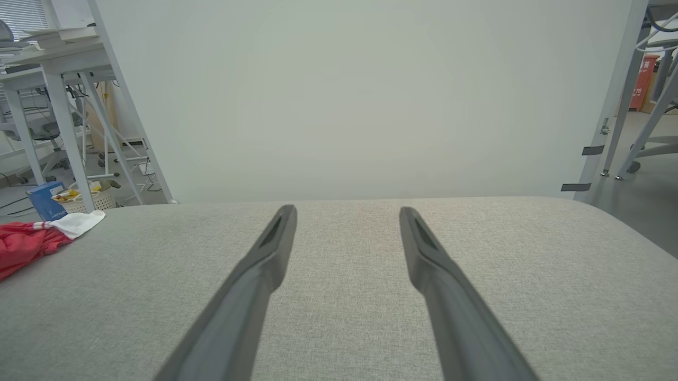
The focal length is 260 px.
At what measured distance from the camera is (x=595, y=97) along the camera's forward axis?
1.725 ft

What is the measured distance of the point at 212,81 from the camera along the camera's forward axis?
65.9 cm

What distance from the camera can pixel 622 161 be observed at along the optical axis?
3.803 ft

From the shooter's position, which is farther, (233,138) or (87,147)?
(87,147)

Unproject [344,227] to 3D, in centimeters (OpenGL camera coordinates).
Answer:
(1.0, -5.9, -40.0)

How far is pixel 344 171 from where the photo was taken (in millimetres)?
709

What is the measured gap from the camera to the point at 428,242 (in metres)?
0.088

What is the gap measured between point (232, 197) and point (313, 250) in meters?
0.561

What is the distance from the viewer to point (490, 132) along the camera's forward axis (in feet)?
1.954

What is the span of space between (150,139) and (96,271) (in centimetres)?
55.1

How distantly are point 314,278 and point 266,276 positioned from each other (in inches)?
9.34

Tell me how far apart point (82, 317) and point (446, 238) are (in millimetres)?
452

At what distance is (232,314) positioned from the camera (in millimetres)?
63

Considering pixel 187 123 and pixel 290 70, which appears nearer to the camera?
pixel 290 70

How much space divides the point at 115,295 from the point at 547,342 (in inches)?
18.24

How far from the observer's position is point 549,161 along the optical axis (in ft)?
1.974

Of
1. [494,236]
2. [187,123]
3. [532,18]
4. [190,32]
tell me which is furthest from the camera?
[187,123]

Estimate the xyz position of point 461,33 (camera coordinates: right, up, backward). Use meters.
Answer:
(0.251, 0.317, -0.520)

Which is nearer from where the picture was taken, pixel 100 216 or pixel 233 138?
pixel 100 216

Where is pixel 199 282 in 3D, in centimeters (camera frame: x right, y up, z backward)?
(-16.9, -11.4, -31.4)

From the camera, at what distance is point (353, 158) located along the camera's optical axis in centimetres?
68.6

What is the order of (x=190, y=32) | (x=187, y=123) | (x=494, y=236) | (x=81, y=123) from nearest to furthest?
(x=494, y=236), (x=190, y=32), (x=187, y=123), (x=81, y=123)

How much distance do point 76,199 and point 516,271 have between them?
5.895 ft
